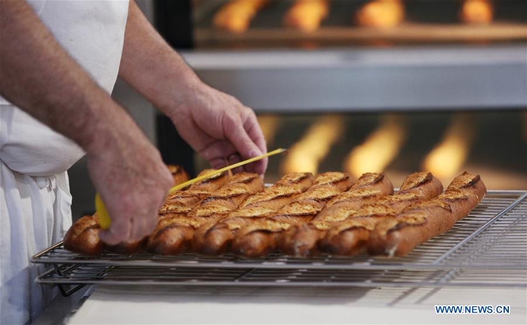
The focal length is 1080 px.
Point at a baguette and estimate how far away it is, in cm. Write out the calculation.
Position in the image: (377, 212)
Edges: (324, 250), (435, 178)
Size in pixels = √((435 − 324)² + (250 − 178)²) = 132 px
Physical size ≈ 21.0 cm
Distance = focal length × physical size / size in pixels = 1080 × 21.0 / 132 = 171.8 cm
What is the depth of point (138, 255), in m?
1.70
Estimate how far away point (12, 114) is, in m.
1.73
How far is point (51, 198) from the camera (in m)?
1.89
